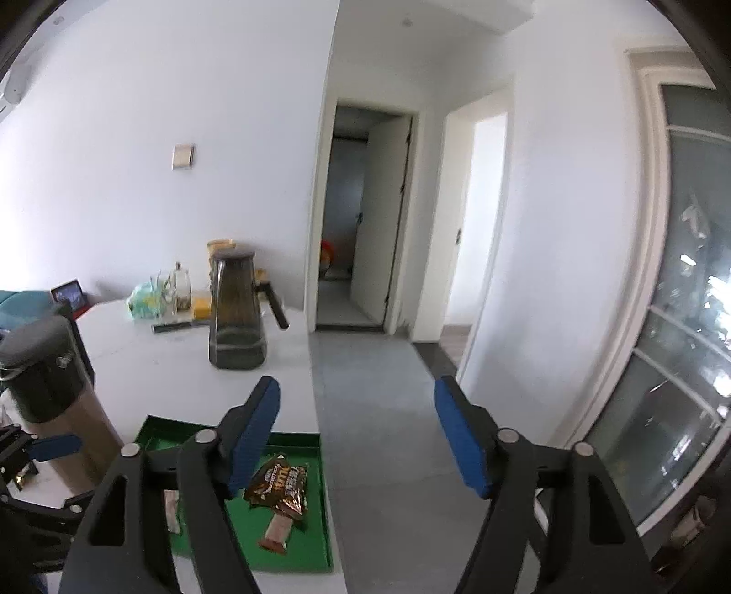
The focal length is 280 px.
Which is closest to the camera between the spot at (404,351) and the spot at (431,397)? the spot at (431,397)
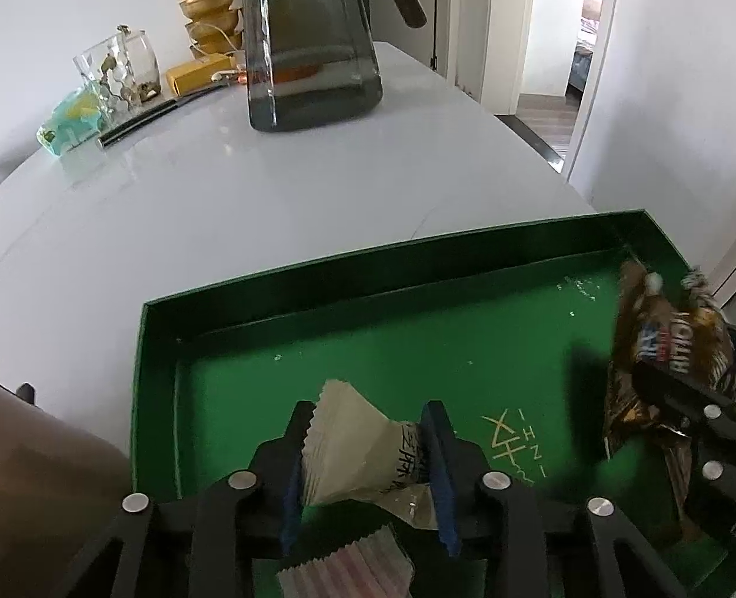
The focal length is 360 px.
Which is closest to the camera between the spot at (80,457) and the spot at (194,583)? the spot at (194,583)
